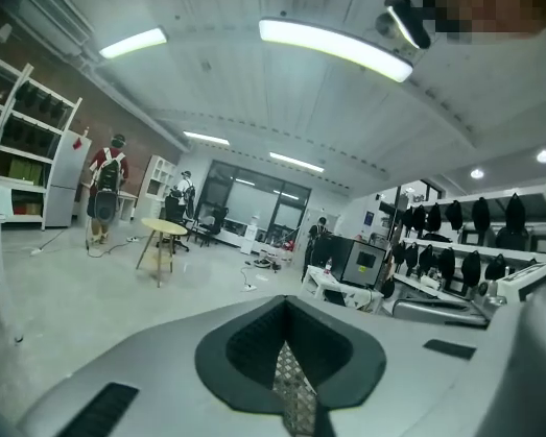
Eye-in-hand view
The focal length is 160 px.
From the camera, how far is pixel (333,114)? Say it as you would aloud.
=> one hundred ninety-seven centimetres
Is pixel (327,94) further back in the scene than pixel (135,213)?
=> no
So is pixel (316,270) further from the camera than 320 centimetres, would you say?
=> no
Pixel (285,101) and pixel (140,233): which is further from the camera?
=> pixel (140,233)
What's the camera's distance to pixel (278,149)? Say it as you would aloud.
=> three hundred seventy-three centimetres
